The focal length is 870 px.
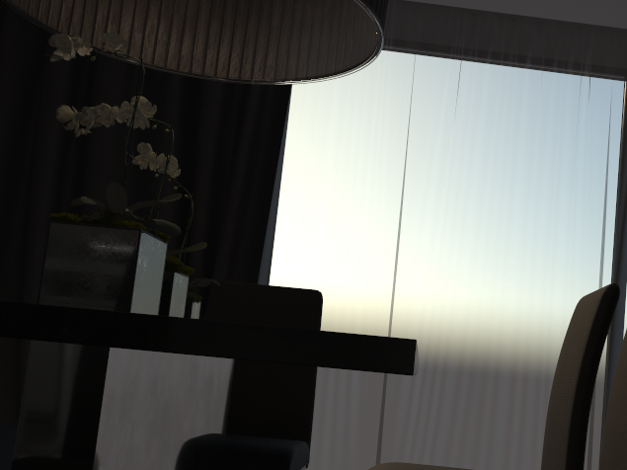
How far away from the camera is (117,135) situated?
4452 mm

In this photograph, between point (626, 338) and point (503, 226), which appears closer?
point (626, 338)

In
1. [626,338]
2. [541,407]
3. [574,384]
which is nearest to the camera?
[626,338]

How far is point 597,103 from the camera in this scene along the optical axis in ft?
15.1

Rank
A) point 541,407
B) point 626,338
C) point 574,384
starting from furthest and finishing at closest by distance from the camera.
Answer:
point 541,407 → point 574,384 → point 626,338

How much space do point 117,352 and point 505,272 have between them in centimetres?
340

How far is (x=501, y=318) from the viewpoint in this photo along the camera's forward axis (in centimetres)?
449

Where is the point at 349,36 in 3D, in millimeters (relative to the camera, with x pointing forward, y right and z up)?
(1876, 78, 425)

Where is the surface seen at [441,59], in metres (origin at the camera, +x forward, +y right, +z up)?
(4.67, 0.69, 0.95)

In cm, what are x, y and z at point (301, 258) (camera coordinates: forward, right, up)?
(455, -6, -12)

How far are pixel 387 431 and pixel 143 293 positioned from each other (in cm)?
311

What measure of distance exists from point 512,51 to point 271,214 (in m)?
1.58

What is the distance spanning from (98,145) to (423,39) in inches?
69.3

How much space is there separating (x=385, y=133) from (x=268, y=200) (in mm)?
732

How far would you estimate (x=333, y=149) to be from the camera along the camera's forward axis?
463cm

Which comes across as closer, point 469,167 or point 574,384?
point 574,384

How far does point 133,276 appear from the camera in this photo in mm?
1437

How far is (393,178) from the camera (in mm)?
4573

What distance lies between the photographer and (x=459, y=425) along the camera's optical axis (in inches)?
172

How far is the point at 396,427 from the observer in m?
4.38

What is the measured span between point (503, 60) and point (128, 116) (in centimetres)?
329

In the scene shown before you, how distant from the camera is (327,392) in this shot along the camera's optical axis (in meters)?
4.40

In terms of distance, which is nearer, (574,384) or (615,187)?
(574,384)
